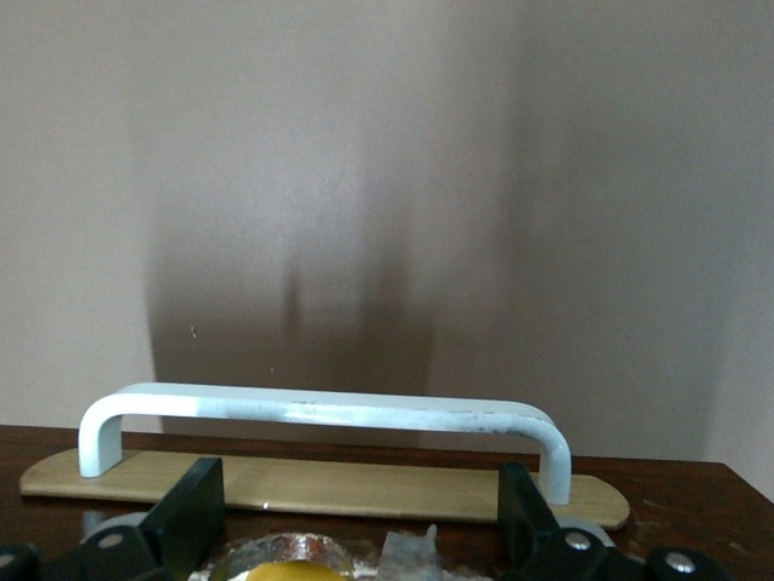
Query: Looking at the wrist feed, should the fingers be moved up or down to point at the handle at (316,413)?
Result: up
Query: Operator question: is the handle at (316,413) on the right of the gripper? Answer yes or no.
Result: no
